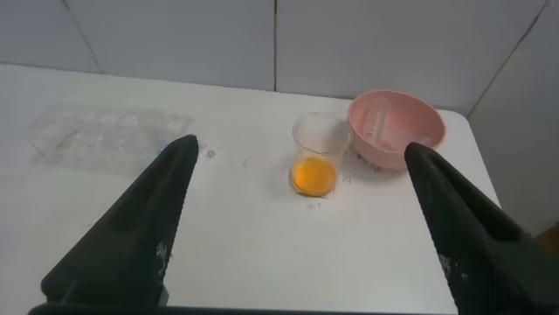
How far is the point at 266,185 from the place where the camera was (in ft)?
1.481

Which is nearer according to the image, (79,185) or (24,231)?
(24,231)

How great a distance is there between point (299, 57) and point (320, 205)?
0.284 m

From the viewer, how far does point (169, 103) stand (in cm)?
58.1

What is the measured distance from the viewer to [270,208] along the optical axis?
42.3cm

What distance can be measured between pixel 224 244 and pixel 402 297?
23.5 cm

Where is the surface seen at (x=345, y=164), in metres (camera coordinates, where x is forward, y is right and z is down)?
(0.477, 0.114, 0.006)

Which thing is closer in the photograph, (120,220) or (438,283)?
(120,220)

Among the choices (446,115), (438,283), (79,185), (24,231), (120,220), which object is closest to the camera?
(120,220)

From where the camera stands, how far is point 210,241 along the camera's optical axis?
15.34 inches

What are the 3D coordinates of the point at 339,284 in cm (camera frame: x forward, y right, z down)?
(35.5, 7.8, 15.6)

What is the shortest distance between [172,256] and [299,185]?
20.3cm

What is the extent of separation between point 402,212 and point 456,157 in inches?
6.43

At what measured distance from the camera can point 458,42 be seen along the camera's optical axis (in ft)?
1.540

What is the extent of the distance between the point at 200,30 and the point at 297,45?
0.182 meters

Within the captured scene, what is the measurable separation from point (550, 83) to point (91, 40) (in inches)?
34.59

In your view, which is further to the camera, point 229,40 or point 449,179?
point 229,40

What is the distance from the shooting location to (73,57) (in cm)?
61.7

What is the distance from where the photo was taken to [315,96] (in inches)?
23.36

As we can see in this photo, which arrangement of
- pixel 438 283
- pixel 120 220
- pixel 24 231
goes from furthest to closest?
1. pixel 24 231
2. pixel 438 283
3. pixel 120 220

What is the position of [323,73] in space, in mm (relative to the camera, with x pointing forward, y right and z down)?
(552, 90, -170)

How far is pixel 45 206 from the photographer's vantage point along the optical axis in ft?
1.392

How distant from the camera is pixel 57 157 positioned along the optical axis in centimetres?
48.7
